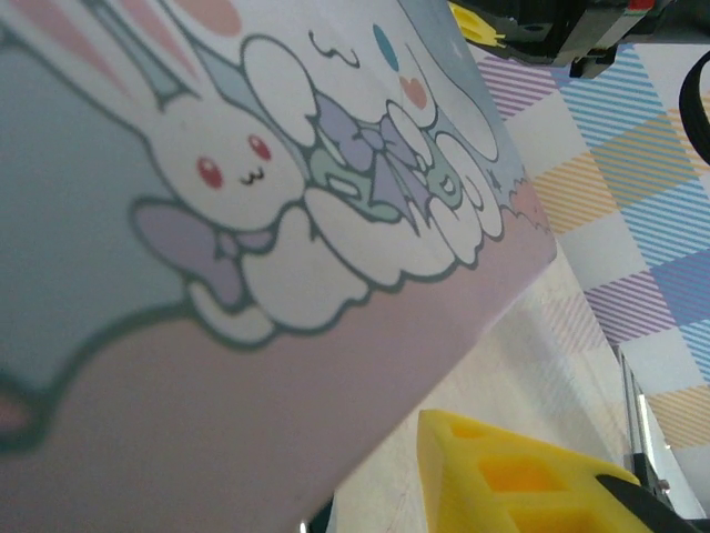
[request] Measure the straight-line distance from pixel (528, 376) to pixel (558, 77). Answer in inches.
[reply] 17.6 inches
[request] How far does pixel (528, 376) lie from the point of view of this shot, in inches?
[reply] 11.0 inches
[request] distance from camera to pixel (576, 271), in inches?
[reply] 24.0 inches
